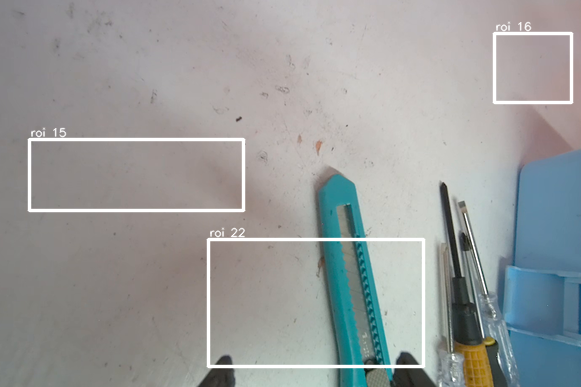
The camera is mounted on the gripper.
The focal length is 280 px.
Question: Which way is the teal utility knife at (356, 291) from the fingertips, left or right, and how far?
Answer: Close to 27 mm to the right.

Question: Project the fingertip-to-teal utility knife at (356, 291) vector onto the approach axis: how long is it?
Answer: 64 mm more.

